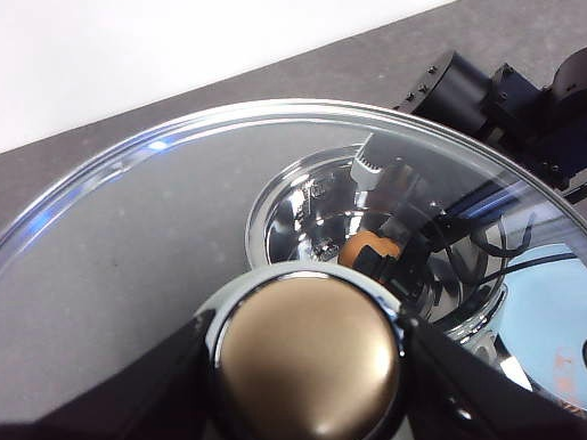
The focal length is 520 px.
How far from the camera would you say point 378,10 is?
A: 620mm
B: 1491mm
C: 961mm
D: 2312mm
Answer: C
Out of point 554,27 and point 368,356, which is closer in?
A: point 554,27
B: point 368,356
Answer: B
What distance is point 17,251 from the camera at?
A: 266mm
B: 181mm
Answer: B
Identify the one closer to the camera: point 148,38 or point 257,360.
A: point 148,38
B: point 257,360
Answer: B
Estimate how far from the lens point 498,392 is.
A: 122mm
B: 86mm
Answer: B
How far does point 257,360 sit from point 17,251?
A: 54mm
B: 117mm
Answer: B
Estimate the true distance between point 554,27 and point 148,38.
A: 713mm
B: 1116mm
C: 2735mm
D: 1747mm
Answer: A
